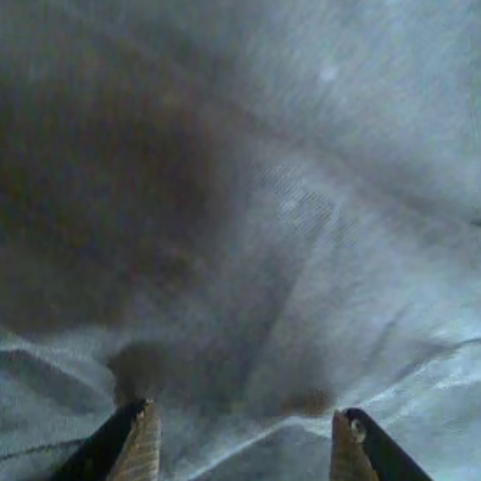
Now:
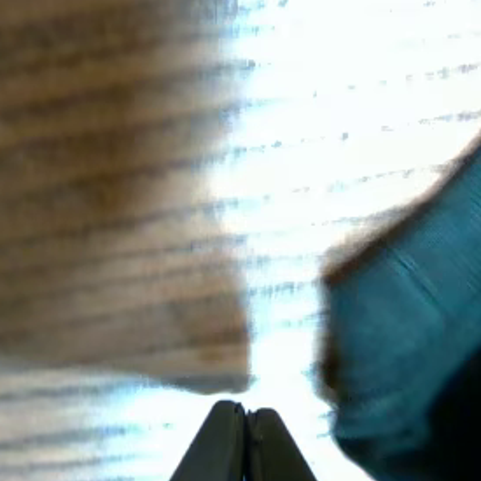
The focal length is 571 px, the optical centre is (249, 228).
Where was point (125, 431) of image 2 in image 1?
out of view
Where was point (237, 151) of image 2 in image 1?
out of view
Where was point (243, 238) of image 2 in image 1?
out of view
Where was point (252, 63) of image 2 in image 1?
out of view
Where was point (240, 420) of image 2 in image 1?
on the gripper
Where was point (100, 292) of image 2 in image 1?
out of view
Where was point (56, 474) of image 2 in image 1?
out of view
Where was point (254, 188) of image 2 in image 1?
out of view
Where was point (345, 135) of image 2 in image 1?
out of view
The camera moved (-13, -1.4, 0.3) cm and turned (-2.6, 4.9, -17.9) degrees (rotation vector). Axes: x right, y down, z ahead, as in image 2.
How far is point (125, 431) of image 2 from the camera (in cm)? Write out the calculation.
Match in image 1: out of view, so can't triangulate
Depth ≈ 10.3 cm
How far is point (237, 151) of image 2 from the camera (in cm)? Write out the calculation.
Match in image 1: out of view, so can't triangulate
Depth ≈ 8.8 cm
